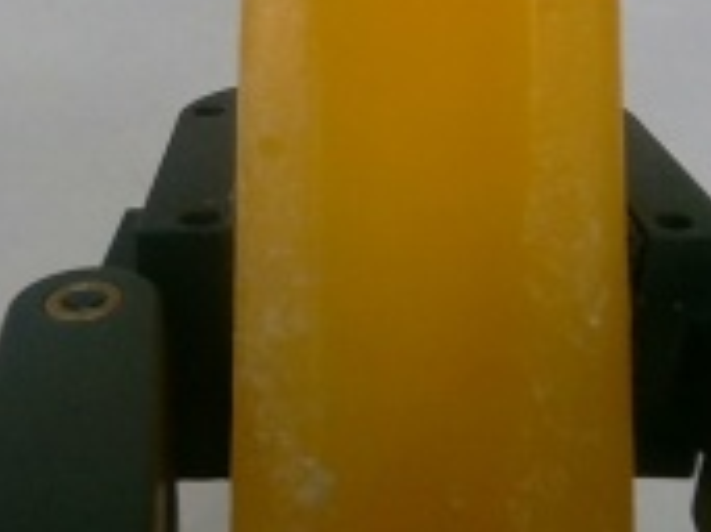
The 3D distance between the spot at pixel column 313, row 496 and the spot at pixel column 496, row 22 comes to 41 mm.
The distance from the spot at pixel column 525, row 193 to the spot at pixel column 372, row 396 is 21 mm.
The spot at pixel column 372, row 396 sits 72 mm from the camera.
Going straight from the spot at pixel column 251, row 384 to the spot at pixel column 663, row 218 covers 41 mm.
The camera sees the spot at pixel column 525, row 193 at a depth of 74 mm.
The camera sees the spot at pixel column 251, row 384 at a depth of 73 mm.
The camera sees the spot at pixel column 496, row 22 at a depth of 74 mm.
